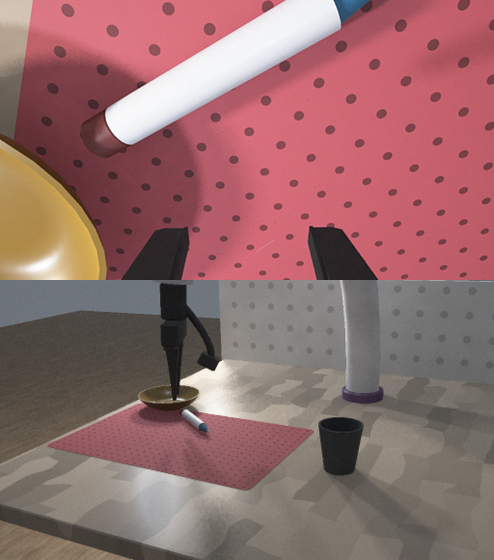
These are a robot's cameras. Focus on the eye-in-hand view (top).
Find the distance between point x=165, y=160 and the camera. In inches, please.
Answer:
~5.4 inches
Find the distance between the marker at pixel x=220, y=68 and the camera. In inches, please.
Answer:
~3.9 inches
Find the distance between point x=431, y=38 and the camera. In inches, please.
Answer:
~4.5 inches
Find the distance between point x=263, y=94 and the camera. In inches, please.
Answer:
~4.8 inches
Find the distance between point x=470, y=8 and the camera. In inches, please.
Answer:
~4.3 inches
